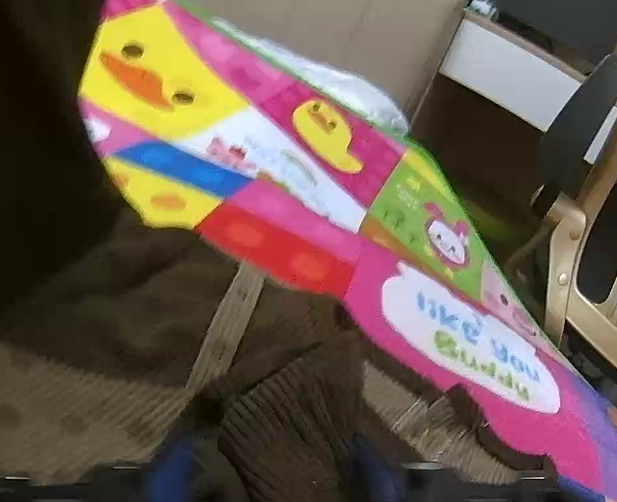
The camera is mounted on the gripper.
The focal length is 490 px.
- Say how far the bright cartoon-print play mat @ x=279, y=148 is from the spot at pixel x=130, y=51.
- roughly 21 centimeters
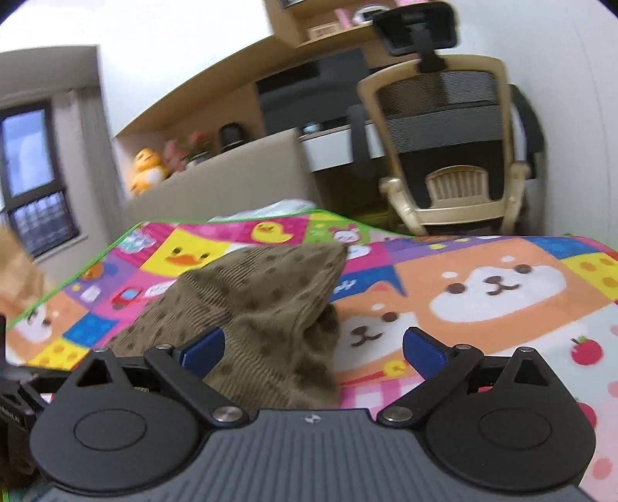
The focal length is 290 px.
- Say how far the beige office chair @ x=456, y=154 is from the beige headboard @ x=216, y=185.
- roughly 115 centimeters
